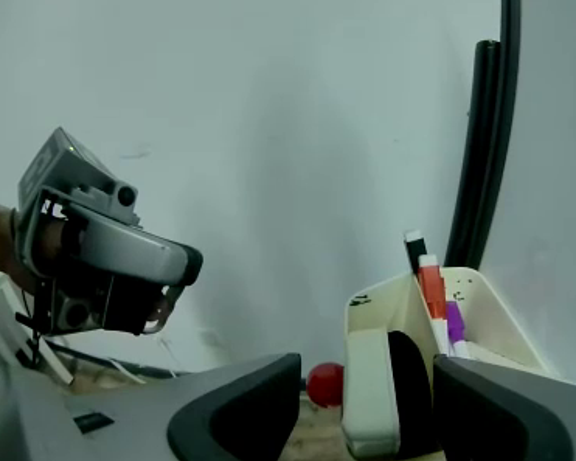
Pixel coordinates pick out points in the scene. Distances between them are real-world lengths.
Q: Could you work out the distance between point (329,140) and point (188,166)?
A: 0.385 m
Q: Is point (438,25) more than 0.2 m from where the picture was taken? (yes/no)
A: yes
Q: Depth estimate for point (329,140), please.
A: 0.556 m
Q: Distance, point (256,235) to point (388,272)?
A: 0.408 m
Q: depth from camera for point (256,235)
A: 0.689 m
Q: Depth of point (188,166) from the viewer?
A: 0.652 m
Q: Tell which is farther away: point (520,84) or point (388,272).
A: point (388,272)
